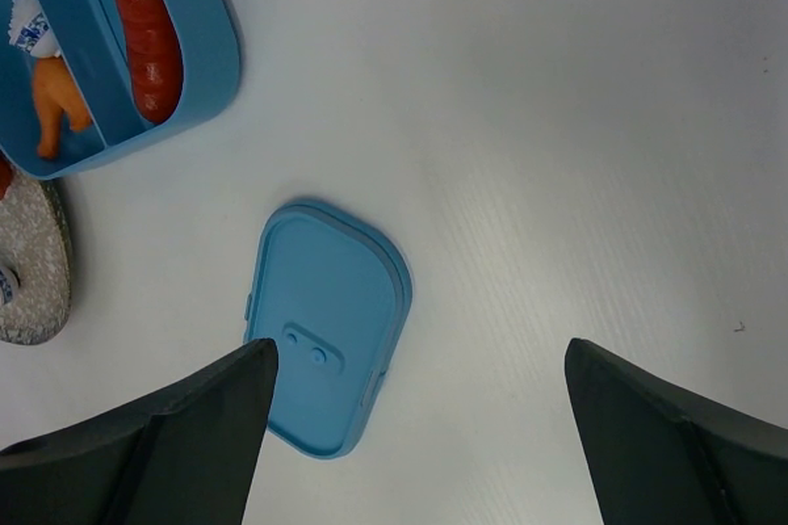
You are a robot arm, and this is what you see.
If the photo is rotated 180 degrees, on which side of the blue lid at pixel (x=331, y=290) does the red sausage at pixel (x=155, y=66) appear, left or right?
Right.
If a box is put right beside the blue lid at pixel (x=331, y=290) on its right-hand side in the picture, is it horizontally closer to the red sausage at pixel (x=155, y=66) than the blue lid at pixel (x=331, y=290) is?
No.
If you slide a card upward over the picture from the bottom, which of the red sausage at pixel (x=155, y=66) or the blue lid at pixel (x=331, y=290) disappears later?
The red sausage.
